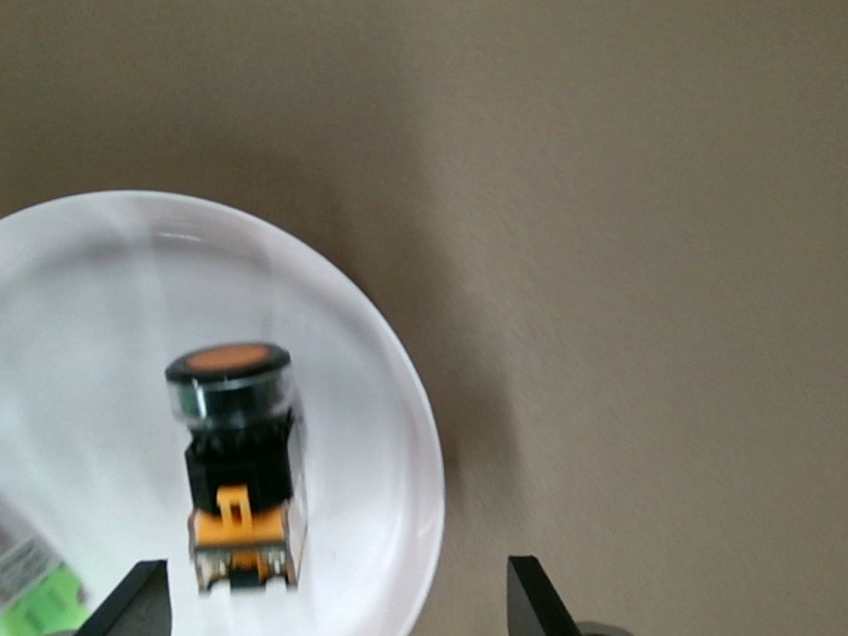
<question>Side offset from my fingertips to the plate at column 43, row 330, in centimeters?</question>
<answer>9.7 cm left</answer>
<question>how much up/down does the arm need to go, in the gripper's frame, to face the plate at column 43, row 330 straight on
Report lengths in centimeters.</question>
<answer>6.6 cm up</answer>
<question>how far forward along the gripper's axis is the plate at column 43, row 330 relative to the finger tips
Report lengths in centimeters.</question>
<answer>around 3.1 cm</answer>
